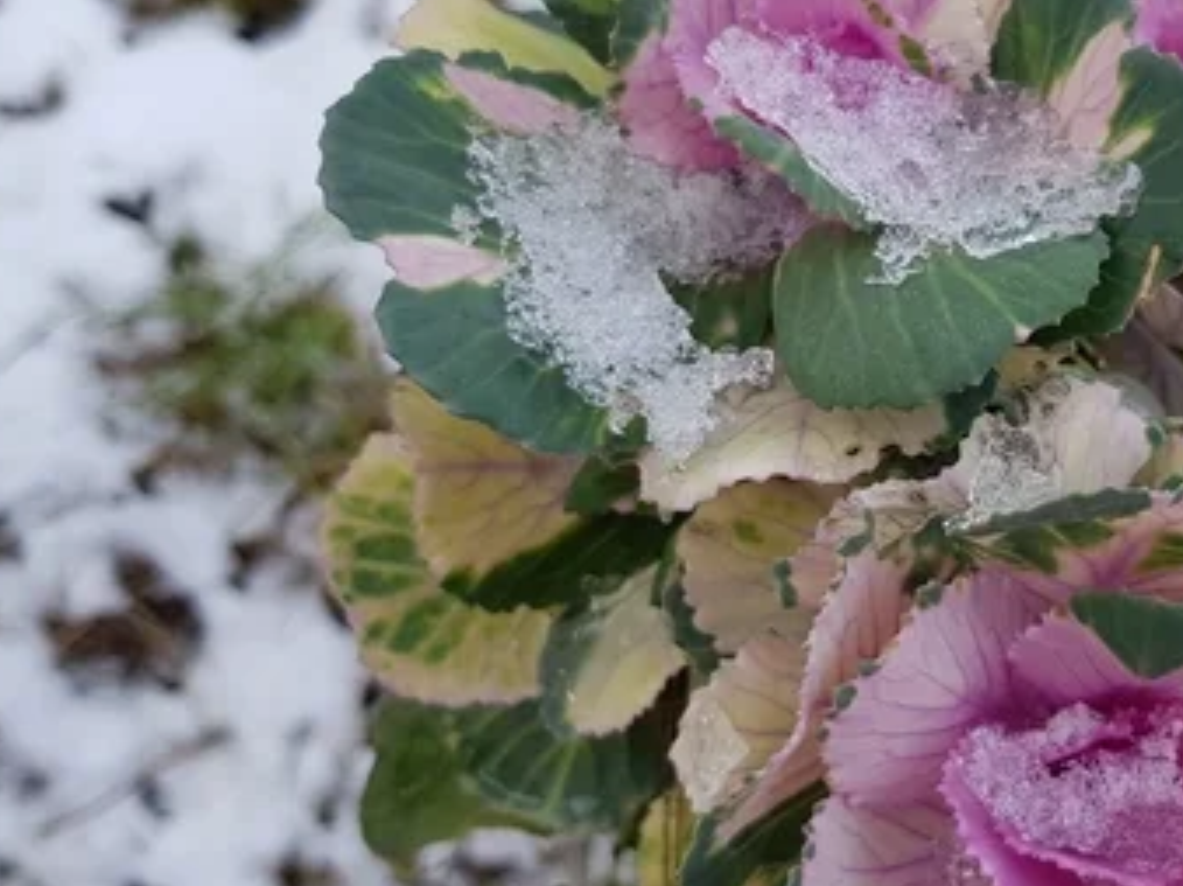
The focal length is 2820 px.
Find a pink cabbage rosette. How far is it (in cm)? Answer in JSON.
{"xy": [1149, 821], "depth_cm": 43.3}
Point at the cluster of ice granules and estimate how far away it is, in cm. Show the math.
Location: (922, 152)
Opposite edges: (708, 57), (1100, 222)
Apparent span = √((1100 − 708)² + (222 − 57)²) = 425 px
Physical span ≈ 6.6 cm
Distance from the camera = focal length × physical span / apparent span = 2820 × 6.6 / 425 = 43.8 cm
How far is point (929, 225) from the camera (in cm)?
43.4
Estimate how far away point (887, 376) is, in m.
0.427
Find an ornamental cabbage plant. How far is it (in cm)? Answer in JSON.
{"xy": [974, 467], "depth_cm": 43.7}
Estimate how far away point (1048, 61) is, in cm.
44.5
